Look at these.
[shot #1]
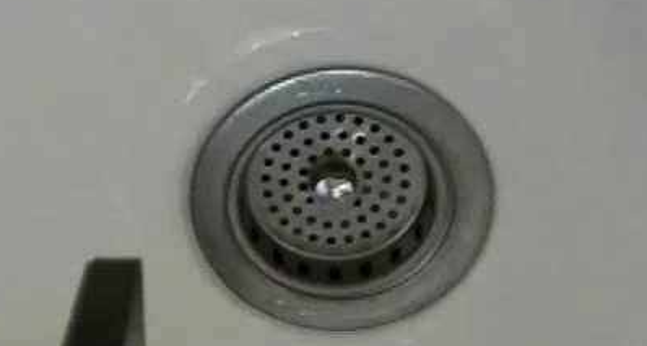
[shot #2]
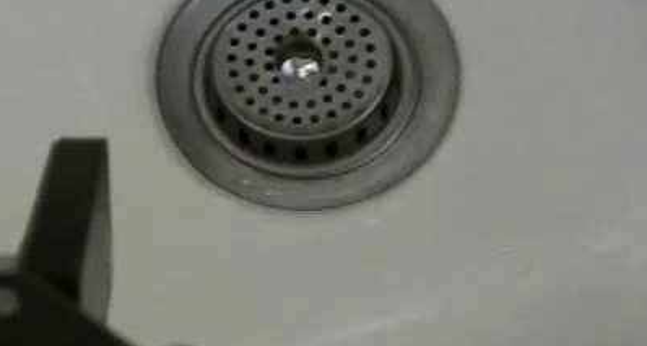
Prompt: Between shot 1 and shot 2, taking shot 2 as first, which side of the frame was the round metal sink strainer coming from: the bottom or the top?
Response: The top.

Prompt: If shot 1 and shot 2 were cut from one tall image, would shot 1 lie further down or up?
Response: Up.

